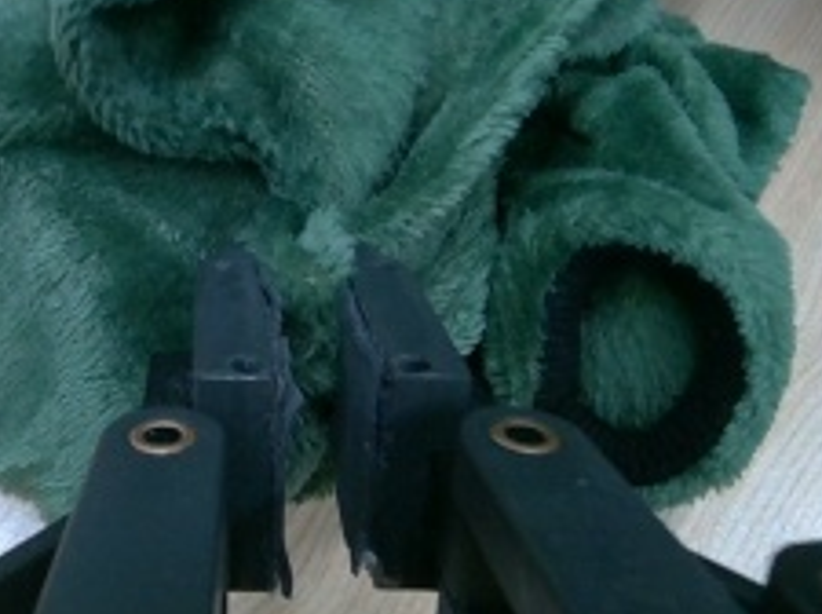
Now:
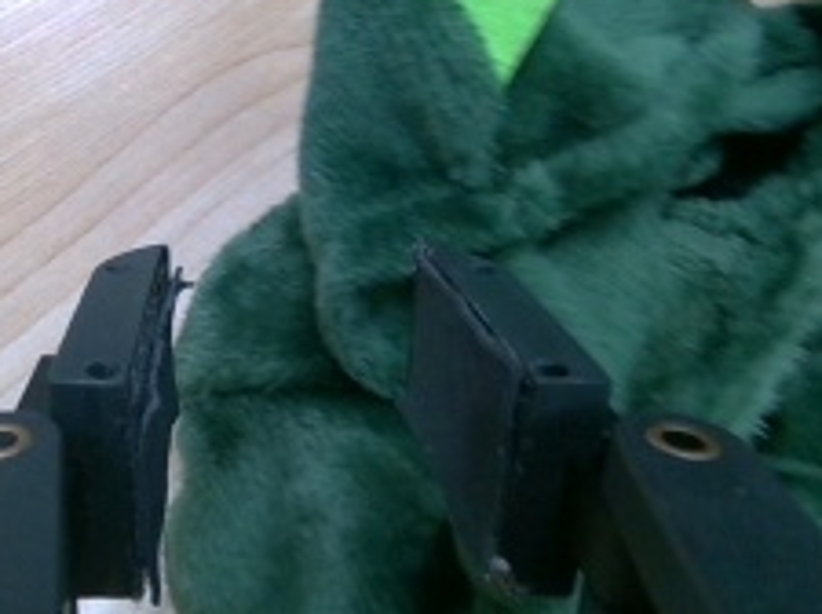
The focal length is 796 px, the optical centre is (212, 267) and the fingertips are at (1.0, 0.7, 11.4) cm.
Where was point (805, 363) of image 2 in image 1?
[617, 75]
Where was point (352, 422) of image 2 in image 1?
[91, 176]
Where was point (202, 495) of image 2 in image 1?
out of view
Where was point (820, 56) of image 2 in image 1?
out of view
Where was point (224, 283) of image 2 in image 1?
out of view
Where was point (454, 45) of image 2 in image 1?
out of view
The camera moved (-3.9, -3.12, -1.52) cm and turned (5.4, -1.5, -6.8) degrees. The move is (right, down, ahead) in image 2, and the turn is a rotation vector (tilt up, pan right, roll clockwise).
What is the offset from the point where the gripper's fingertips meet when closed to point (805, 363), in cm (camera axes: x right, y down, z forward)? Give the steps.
Match in image 1: (617, 75)
Lens distortion: small
Corrected for the turn = (617, 75) rotated by (-5.4, 1.5, 6.8) degrees = (653, 201)
Parallax in y = 201 − 363 = -162 px
Pixels from centre = 201 − 267 = -66 px
Depth = (focal length × move down − pixels from centre × move ahead) / parallax = (796 × (-3.12) − (-66) × (-1.52)) / (-162) = (-2483.52 − 100.32) / (-162) = -2583.84 / (-162) = 15.9 cm
Right of the camera ≈ 12.0 cm
Down from the camera ≈ 1.9 cm
Offset = (right, down, depth) − fingertips = (12.0, 1.9, 15.9) − (1.0, 0.7, 11.4) = (11.0, 1.2, 4.5) cm
If I closed now, would that point be between the fingertips? no
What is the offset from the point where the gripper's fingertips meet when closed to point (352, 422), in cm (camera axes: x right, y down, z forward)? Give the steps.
Match in image 1: (91, 176)
Lens distortion: small
Corrected for the turn = (91, 176) rotated by (-5.4, 1.5, 6.8) degrees = (120, 239)
Parallax in x = 120 − 352 = -232 px
Pixels from centre = 120 − 212 = -92 px
Depth = (focal length × move right − pixels from centre × move ahead) / parallax = (796 × (-3.9) − (-92) × (-1.52)) / (-232) = (-3104.4 − 139.84) / (-232) = -3244.24 / (-232) = 14.0 cm
Right of the camera = (x − centre x) × depth / focal length = (352 − 212) × 14.0 / 796 = 2.5 cm
Down from the camera = (y − centre y) × depth / focal length = (422 − 267) × 14.0 / 796 = 2.7 cm
Offset = (right, down, depth) − fingertips = (2.5, 2.7, 14.0) − (1.0, 0.7, 11.4) = (1.5, 2.0, 2.6) cm
If I closed now, would that point be between the fingertips? no
